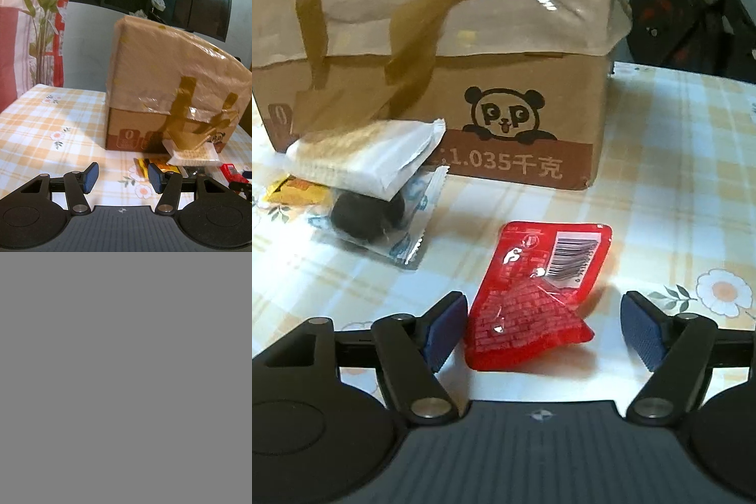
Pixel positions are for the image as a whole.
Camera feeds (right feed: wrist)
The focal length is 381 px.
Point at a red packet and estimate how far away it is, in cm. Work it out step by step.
Position in the image: (539, 287)
Endpoints: (479, 286), (579, 305)
Span in the image = sqrt((579 - 479)**2 + (305 - 286)**2) = 102 px
Real span ~ 4.0 cm
Depth = focal length * real span / span in the image = 381 * 4.0 / 102 = 14.9 cm
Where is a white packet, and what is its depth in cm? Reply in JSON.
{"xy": [368, 162], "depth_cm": 17.9}
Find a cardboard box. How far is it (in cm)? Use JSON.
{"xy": [445, 38], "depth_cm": 18.3}
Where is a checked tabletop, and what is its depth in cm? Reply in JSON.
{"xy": [750, 200], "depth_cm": 22.4}
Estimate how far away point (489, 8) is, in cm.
17.0
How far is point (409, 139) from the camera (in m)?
0.19
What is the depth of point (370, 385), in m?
0.13
